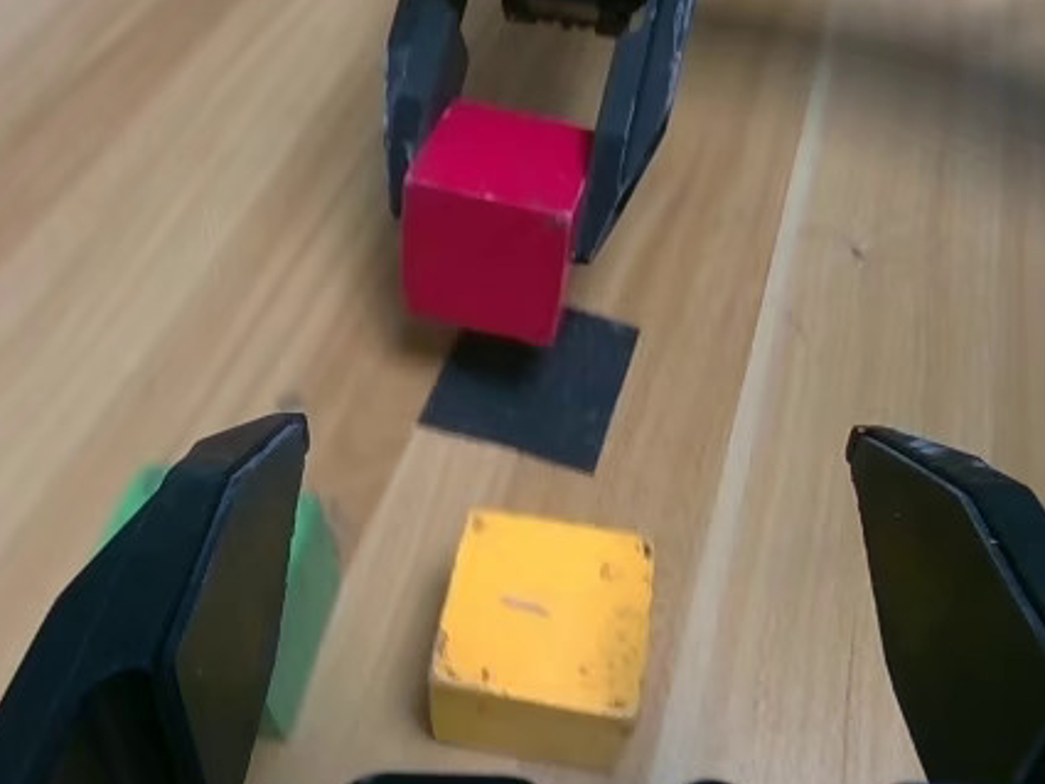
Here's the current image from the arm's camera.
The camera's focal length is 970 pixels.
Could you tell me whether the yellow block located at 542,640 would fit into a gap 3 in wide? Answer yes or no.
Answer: yes
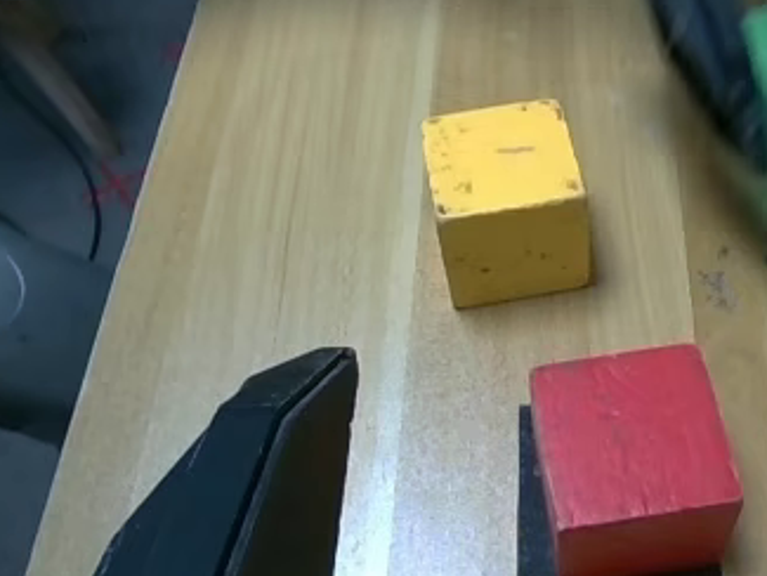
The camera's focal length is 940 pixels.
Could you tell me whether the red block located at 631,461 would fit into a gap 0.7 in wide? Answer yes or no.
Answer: no
